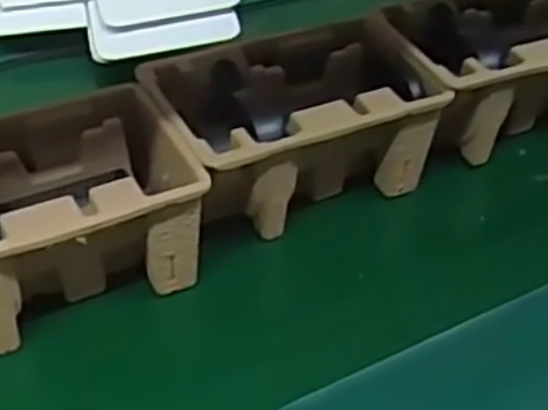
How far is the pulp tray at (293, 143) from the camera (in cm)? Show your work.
Edge pixels: (194, 154), (452, 93)
True size ≈ 22.5 cm
Apparent size = √((452 - 194)² + (154 - 93)²) = 265 px
Focal length ≈ 850 px
Distance from the camera = focal length · true size / apparent size = 850 · 22.5 / 265 = 72.2 cm
